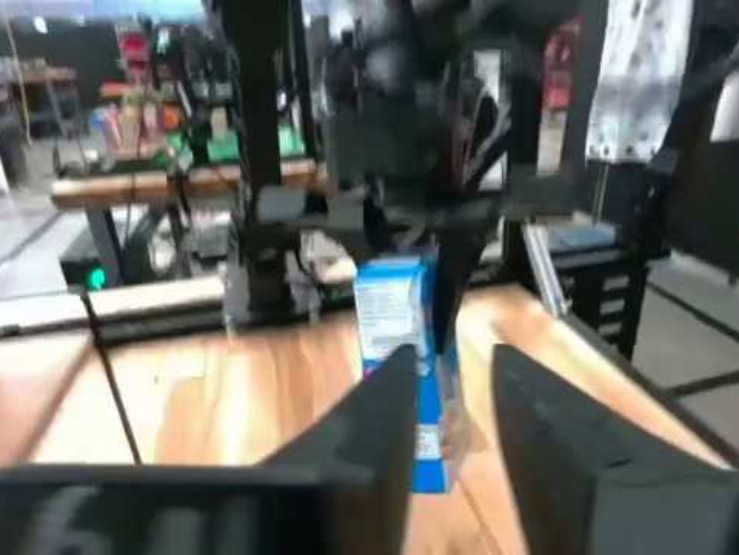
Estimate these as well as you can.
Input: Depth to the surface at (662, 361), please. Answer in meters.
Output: Estimated at 2.002 meters.
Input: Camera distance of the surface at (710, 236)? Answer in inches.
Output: 102.1 inches, roughly.
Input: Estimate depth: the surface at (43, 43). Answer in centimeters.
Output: 448.5 centimeters.
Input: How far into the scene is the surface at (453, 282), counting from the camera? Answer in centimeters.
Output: Maybe 28.3 centimeters.
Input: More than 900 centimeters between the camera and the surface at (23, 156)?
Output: no
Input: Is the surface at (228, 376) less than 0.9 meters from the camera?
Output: yes
